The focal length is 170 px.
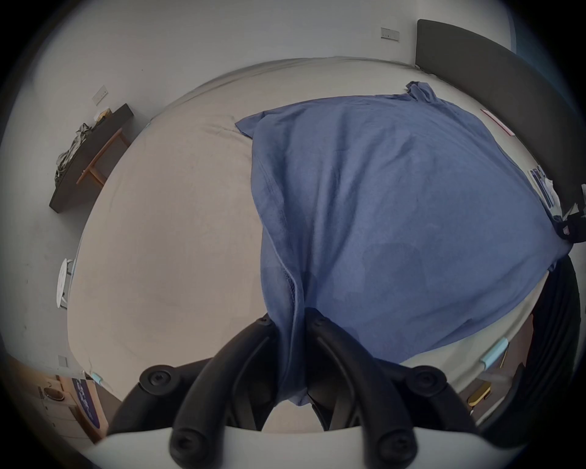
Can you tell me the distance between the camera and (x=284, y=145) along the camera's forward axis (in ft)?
0.72

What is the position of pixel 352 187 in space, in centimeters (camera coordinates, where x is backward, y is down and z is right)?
(-17.0, -4.9, 6.2)

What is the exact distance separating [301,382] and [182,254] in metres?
0.18

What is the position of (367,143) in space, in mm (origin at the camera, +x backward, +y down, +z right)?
(-198, -122, 99)

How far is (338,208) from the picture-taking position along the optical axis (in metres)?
0.16

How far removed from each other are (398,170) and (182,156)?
15.31 inches

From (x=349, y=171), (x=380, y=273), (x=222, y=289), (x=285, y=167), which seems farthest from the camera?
(x=285, y=167)

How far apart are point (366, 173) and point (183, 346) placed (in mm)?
273

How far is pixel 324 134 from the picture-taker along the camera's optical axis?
0.22 m

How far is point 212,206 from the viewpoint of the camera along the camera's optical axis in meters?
0.21

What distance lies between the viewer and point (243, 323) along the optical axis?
13.8 cm

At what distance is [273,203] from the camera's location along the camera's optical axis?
0.545 feet

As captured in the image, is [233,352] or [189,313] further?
[189,313]

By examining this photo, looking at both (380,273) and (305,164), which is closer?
(380,273)

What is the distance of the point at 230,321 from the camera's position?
0.14 metres

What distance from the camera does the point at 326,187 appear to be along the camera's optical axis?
0.568 ft

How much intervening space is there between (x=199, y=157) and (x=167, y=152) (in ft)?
0.52

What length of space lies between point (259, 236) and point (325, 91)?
1.449 ft

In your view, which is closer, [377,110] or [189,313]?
[189,313]

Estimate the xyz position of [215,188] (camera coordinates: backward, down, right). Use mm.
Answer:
(-222, -65, -108)

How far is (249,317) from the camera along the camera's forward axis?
139 mm

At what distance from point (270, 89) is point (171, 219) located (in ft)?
1.61

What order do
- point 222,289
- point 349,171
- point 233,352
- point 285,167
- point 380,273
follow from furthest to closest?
point 285,167 → point 349,171 → point 222,289 → point 380,273 → point 233,352
